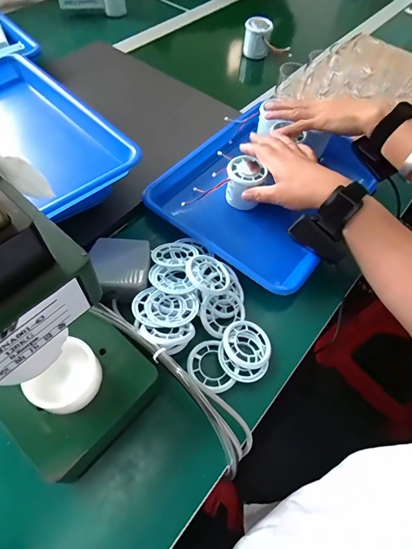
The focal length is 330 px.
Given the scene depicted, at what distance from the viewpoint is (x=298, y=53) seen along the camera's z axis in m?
1.399

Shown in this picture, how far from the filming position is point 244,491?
55.0 centimetres

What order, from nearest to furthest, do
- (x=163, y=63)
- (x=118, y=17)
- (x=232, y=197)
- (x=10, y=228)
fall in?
(x=10, y=228), (x=232, y=197), (x=118, y=17), (x=163, y=63)

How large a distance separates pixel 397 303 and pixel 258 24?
662 mm

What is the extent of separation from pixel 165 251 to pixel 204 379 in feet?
0.540

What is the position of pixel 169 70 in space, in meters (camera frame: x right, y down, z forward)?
(-0.119, -0.666, 1.086)

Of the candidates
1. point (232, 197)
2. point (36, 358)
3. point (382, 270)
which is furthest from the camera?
point (232, 197)

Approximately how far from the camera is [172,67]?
3.538 feet

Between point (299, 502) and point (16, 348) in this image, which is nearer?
point (16, 348)

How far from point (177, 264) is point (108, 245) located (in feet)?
0.332

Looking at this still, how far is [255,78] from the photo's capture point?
30.97 inches

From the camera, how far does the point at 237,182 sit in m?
0.457

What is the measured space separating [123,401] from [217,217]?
0.305 m

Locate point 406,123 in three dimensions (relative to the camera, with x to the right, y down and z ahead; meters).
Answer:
(0.255, -0.192, 0.424)

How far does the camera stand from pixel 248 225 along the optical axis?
1.673 ft

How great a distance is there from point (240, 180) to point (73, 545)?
1.422 ft

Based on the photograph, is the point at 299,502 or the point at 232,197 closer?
the point at 299,502

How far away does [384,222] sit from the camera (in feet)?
1.208

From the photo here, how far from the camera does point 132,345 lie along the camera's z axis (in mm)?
332

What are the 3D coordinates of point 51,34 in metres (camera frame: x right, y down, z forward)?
(-0.349, -0.544, 0.755)

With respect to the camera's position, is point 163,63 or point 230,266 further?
point 163,63

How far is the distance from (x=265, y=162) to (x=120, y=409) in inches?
13.43

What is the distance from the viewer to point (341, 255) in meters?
0.399
